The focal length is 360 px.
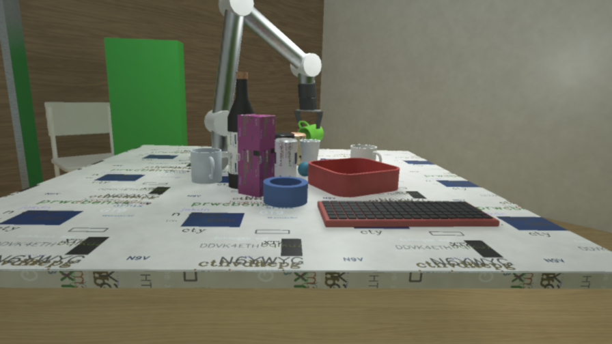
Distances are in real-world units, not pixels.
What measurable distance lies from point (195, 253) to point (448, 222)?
48.6 centimetres

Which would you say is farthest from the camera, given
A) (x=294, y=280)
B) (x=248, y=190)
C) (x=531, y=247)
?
(x=248, y=190)

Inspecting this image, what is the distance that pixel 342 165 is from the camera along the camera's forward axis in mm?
1101

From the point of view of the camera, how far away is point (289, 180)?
0.879 m

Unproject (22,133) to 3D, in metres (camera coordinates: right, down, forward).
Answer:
(-1.278, -0.174, 1.605)

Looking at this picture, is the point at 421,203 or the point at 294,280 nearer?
the point at 294,280

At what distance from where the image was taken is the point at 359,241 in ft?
2.066

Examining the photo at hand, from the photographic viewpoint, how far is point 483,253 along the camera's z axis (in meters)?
0.599

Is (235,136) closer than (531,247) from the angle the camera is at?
No

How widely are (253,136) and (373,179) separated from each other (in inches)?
12.81

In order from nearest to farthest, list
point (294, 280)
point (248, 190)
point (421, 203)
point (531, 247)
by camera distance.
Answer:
point (294, 280), point (531, 247), point (421, 203), point (248, 190)

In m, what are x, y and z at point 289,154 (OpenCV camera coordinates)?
(-0.045, -0.049, 1.002)

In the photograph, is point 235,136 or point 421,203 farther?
point 235,136

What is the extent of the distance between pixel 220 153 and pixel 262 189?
0.203 meters

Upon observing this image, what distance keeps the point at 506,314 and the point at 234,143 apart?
151.5cm

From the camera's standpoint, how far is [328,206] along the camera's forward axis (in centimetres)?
76.7

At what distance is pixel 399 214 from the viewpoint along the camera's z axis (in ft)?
2.396

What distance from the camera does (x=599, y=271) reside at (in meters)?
0.548

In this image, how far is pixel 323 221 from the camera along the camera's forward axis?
71.5cm

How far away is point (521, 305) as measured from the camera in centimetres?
171.7

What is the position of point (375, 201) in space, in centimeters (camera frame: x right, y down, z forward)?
(15.8, 6.8, 81.1)

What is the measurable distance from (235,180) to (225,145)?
0.389 m

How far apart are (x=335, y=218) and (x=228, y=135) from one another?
0.391 meters
